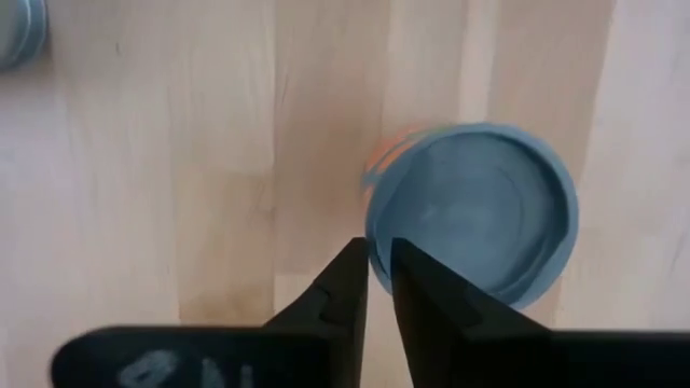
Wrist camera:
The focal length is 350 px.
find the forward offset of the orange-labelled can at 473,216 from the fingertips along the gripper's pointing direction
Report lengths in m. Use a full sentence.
The gripper's remaining advance to be level with the orange-labelled can at 473,216 is 0.020 m.
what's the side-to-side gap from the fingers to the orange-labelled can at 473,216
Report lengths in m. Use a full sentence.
Seen from the wrist camera, the orange-labelled can at 473,216 is offset from the fingertips by 0.035 m to the right.
